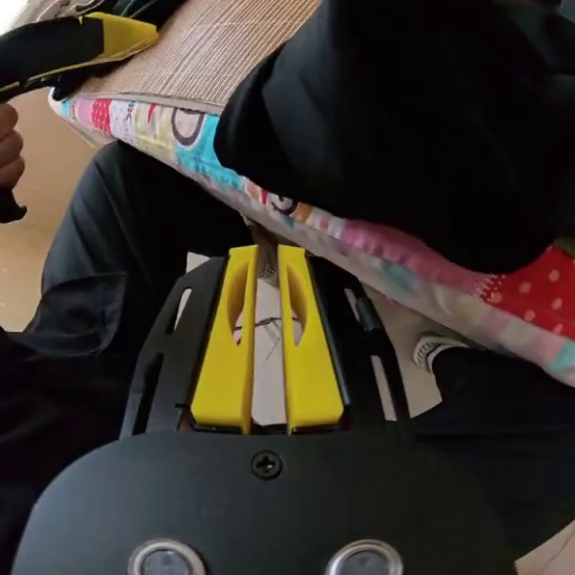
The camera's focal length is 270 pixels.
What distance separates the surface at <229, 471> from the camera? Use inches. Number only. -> 1.8
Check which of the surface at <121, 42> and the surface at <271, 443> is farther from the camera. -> surface at <121, 42>
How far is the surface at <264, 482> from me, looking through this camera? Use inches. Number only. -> 1.8
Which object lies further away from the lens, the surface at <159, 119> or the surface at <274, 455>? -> surface at <159, 119>
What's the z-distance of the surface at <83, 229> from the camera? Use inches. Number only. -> 9.3
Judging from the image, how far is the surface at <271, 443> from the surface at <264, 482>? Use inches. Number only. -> 0.3
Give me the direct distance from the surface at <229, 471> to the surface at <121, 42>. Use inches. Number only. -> 20.7
